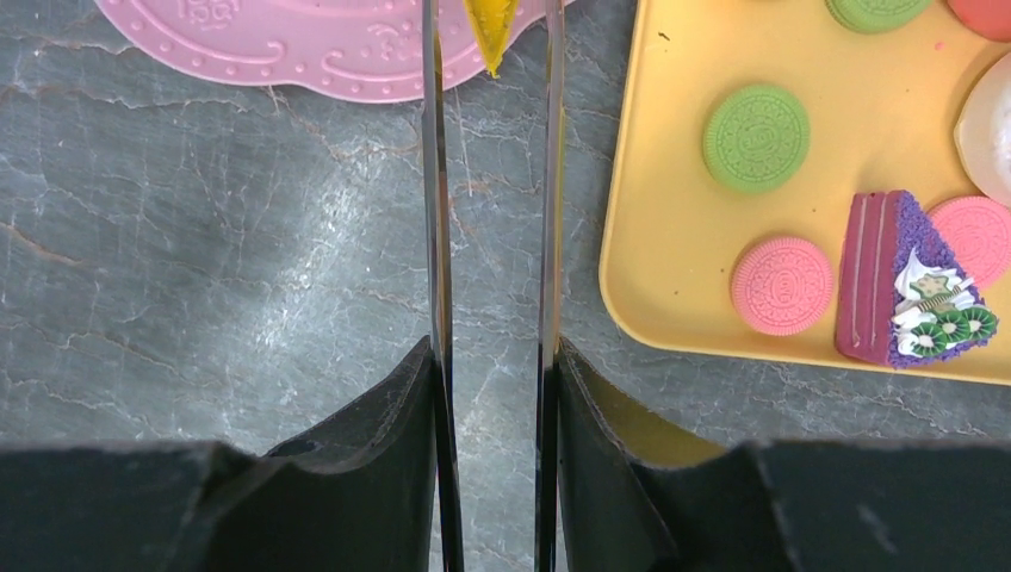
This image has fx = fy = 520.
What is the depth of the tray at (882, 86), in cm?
23.3
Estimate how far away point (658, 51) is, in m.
0.21
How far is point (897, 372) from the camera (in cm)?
24.0
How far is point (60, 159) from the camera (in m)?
0.22
